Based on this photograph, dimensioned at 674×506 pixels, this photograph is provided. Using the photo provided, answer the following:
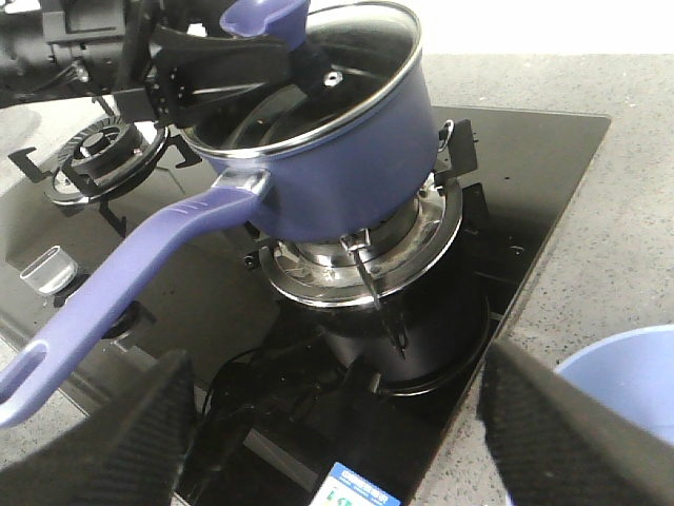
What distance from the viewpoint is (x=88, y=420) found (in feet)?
0.269

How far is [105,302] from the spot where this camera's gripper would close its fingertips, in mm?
141

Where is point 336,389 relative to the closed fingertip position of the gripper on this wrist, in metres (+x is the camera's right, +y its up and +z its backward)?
(-0.004, -0.066, -0.226)

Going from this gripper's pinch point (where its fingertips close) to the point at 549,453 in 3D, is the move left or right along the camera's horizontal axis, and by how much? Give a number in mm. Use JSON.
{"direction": "right", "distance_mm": 34}

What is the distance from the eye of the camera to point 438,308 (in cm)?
36.1

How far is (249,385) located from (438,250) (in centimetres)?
17.0

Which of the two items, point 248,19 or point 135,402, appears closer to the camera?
point 135,402

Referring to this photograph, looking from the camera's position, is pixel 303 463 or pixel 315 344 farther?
pixel 315 344

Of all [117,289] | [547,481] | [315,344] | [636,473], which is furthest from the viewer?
[315,344]

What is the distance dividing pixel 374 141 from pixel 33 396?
0.674 feet

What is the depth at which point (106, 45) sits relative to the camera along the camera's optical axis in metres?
0.316

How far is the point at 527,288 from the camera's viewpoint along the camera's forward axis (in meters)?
0.349

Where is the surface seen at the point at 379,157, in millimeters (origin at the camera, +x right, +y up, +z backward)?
(23, 50, -307)

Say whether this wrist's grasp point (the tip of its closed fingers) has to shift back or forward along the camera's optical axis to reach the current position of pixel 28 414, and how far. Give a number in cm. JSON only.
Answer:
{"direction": "forward", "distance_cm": 7.8}

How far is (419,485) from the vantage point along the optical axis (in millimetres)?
286

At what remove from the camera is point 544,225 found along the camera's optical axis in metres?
0.377

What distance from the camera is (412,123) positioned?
0.318 metres

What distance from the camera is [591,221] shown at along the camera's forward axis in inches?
14.51

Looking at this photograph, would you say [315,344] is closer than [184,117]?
No

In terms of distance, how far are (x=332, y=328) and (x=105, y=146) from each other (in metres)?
0.464

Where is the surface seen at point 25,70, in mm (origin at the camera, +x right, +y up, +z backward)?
(-193, 105, -319)

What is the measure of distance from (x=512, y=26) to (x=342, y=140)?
0.349 m

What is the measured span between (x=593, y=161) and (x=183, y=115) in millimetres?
309

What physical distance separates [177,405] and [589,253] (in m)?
0.320

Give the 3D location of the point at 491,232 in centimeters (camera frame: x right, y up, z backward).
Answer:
(11.3, 0.7, -39.0)

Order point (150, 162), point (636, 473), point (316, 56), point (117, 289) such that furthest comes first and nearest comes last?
point (150, 162), point (316, 56), point (117, 289), point (636, 473)

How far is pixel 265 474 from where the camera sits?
31.9 centimetres
